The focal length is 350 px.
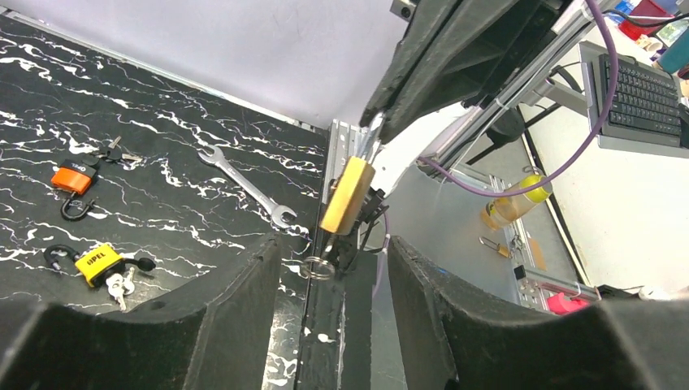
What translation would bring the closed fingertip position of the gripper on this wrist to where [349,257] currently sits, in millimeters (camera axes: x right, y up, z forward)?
(24, -95, 514)

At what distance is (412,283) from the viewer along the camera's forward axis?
9.8 cm

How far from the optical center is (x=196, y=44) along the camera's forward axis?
28.21 inches

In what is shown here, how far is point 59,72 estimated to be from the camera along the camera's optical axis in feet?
2.05

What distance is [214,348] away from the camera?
0.231ft

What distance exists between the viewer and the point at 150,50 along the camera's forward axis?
0.73m

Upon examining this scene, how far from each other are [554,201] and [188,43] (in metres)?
2.75

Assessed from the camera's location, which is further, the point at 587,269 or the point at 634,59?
the point at 587,269

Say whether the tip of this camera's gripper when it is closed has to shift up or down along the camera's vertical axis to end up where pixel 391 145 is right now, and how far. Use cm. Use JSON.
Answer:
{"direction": "up", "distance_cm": 10.1}

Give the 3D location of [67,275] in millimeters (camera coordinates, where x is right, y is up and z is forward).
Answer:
(-359, -102, 461)

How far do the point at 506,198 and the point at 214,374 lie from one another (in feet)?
2.97

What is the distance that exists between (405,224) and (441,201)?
15.6cm

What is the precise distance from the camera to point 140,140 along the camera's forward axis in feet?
2.03

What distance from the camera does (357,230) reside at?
0.69m

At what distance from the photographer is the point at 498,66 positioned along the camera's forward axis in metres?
0.18

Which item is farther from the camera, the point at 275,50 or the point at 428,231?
the point at 428,231

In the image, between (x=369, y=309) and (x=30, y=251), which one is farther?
(x=369, y=309)

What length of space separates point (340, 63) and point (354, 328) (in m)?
0.53

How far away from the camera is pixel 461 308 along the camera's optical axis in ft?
0.23

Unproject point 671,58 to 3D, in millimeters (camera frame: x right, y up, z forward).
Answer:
(2172, 908, 2265)

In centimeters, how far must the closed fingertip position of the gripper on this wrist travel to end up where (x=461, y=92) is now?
10.4

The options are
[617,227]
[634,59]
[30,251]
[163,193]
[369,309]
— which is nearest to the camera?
[30,251]

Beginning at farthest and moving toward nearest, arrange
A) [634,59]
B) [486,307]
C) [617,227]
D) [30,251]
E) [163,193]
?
1. [617,227]
2. [634,59]
3. [163,193]
4. [30,251]
5. [486,307]

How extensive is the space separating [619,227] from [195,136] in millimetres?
2485

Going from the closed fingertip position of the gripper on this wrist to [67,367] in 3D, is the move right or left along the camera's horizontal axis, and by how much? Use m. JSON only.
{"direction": "left", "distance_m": 0.026}

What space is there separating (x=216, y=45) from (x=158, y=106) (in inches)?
6.82

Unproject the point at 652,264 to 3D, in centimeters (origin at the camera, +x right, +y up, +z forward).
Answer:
(171.5, -36.1, 189.4)
